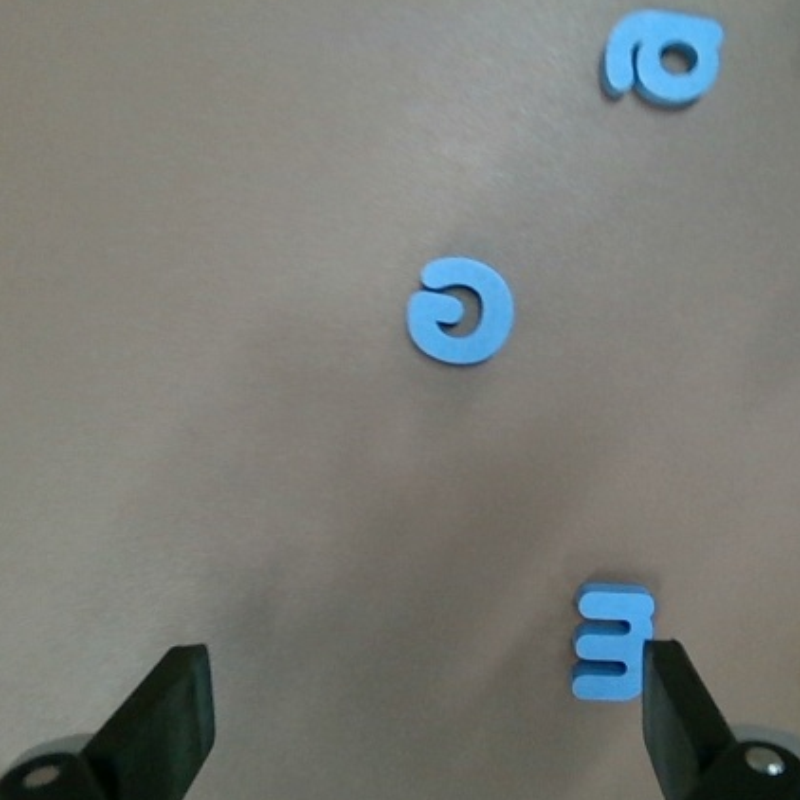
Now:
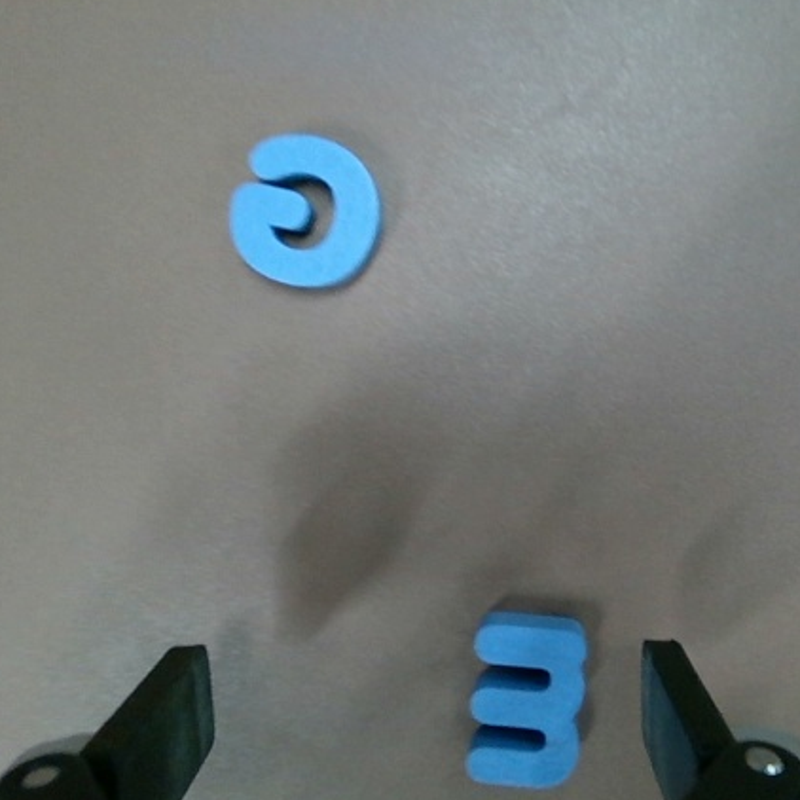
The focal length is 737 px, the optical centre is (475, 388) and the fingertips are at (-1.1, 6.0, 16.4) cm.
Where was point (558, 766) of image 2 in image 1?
[635, 685]
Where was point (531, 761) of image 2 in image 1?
[617, 682]
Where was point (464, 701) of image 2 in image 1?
[569, 644]
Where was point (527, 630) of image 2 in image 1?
[614, 594]
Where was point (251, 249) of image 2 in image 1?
[419, 335]
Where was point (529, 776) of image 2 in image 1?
[616, 692]
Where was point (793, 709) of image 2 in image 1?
[786, 641]
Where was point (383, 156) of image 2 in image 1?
[519, 276]
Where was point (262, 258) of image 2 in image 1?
[427, 342]
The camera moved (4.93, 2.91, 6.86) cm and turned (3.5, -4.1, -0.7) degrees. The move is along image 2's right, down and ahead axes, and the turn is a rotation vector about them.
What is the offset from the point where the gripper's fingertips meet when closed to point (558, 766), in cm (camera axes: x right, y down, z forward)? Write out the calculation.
Match in image 1: (635, 685)
Lens distortion: small
With the camera's turn undone = (635, 685) rotated by (-3.5, 4.1, 0.7) degrees = (692, 747)
Shift in x = 692 − 558 = 134 px
Pixels from centre = 692 − 475 = 217 px
Depth = (focal length × move right − pixels from centre × move ahead) / shift = (737 × 4.93 − 217 × 6.86) / 134 = (3633.41 − 1488.62) / 134 = 2144.79 / 134 = 16.0 cm
Right of the camera = (x − centre x) × depth / focal length = (558 − 475) × 16.0 / 737 = 1.8 cm
Down from the camera = (y − centre y) × depth / focal length = (766 − 388) × 16.0 / 737 = 8.2 cm
Offset = (right, down, depth) − fingertips = (1.8, 8.2, 16.0) − (-1.1, 6.0, 16.4) = (2.9, 2.2, -0.4) cm
Would closing now pinch that exact spot? no
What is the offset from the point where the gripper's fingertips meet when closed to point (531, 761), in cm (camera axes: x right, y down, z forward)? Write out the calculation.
Match in image 1: (617, 682)
Lens distortion: small
With the camera's turn undone = (617, 682) rotated by (-3.5, 4.1, 0.7) degrees = (673, 743)
Shift in x = 673 − 531 = 142 px
Pixels from centre = 673 − 475 = 198 px
Depth = (focal length × move right − pixels from centre × move ahead) / shift = (737 × 4.93 − 198 × 6.86) / 142 = (3633.41 − 1358.28) / 142 = 2275.13 / 142 = 16.0 cm
Right of the camera = (x − centre x) × depth / focal length = (531 − 475) × 16.0 / 737 = 1.2 cm
Down from the camera = (y − centre y) × depth / focal length = (761 − 388) × 16.0 / 737 = 8.1 cm
Offset = (right, down, depth) − fingertips = (1.2, 8.1, 16.0) − (-1.1, 6.0, 16.4) = (2.3, 2.1, -0.4) cm
Would closing now pinch that exact spot? no
